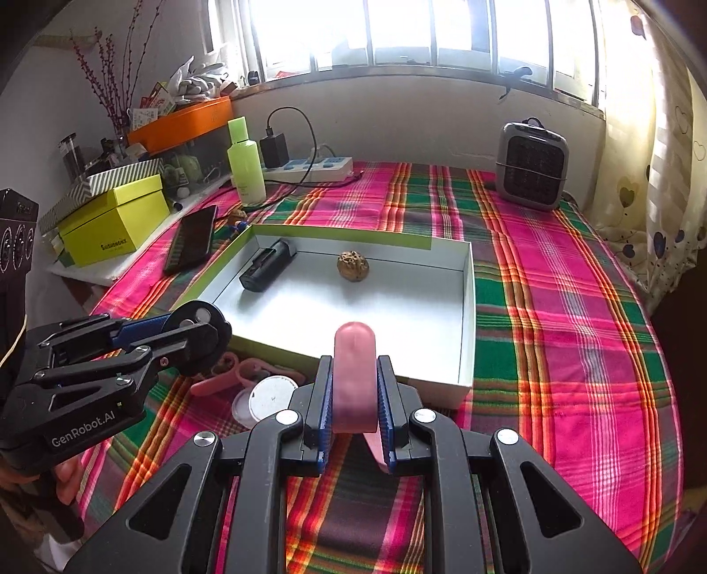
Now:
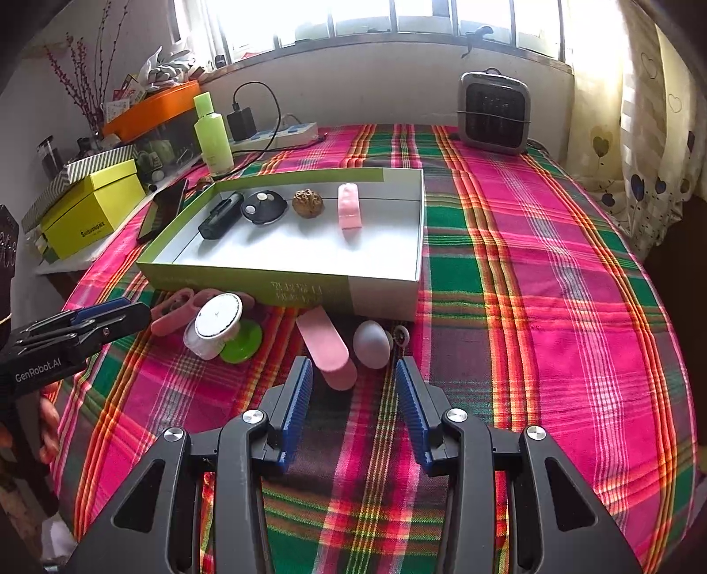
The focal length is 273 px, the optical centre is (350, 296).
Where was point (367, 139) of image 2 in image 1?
[404, 183]
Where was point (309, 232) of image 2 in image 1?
[354, 299]
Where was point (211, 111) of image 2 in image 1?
[246, 138]
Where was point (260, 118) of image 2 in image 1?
[293, 145]
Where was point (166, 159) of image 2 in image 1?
[193, 176]
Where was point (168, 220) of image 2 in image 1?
[198, 253]
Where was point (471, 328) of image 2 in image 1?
[504, 415]
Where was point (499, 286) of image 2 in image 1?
[532, 372]
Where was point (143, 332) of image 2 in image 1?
[180, 384]
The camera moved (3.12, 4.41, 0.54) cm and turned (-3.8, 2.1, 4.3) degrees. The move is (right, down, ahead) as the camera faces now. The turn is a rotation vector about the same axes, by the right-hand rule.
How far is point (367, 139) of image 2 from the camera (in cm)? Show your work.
Match in image 1: (404, 183)
Lens distortion: too large to triangulate
Estimated depth ≈ 41.3 cm
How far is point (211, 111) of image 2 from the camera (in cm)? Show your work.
Match in image 1: (246, 138)
Lens distortion: too large to triangulate
Estimated depth ≈ 32.4 cm
